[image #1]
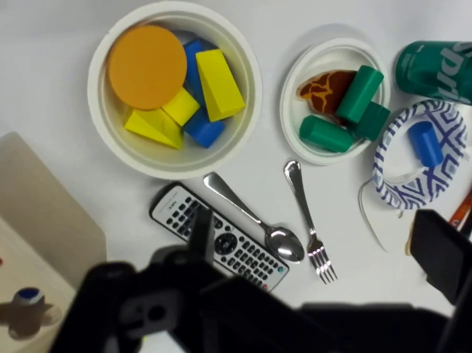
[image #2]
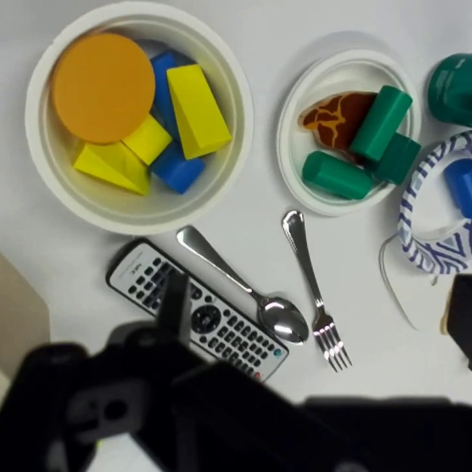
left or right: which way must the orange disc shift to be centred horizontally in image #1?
right

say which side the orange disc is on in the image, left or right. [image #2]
left

